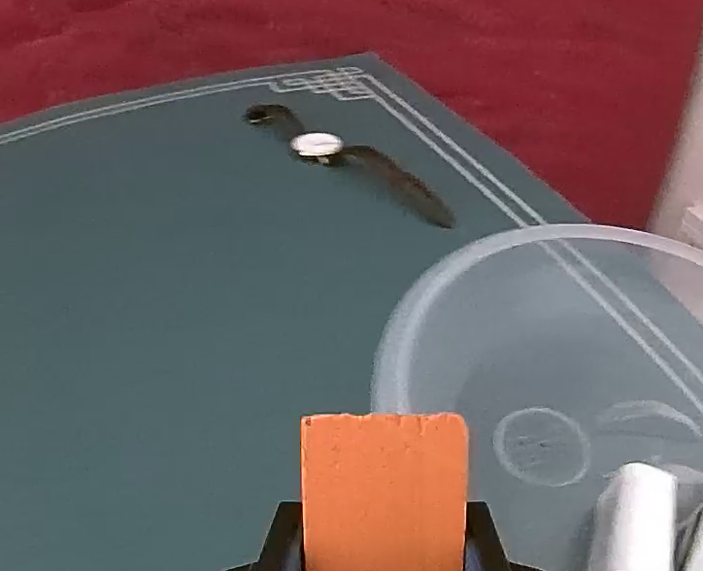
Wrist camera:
Operator: Which is farther out, the spot at (x=101, y=304) or the spot at (x=510, y=472)? Tell me briefly.
Robot: The spot at (x=101, y=304), by depth.
Operator: I'd like the distance from the camera to the spot at (x=597, y=29). Tell me briefly.
Robot: That's 24.2 inches.
Operator: From the camera's point of view, which is nearer: the spot at (x=637, y=439) or the spot at (x=660, y=11)? Tell me briefly.
Robot: Going with the spot at (x=637, y=439).
Operator: If you measured straight from the spot at (x=660, y=11) to the spot at (x=597, y=29) with a ruler, what would you get? Tell me briefly.
Robot: I get 4.5 inches.
Operator: How far is the spot at (x=675, y=406) from me, looking through this camera? Tell me briefly.
Robot: Its depth is about 9.1 inches.
Operator: Tell me the distance between the camera and the spot at (x=487, y=104). Tell me briefly.
Robot: It's roughly 24.6 inches from the lens.
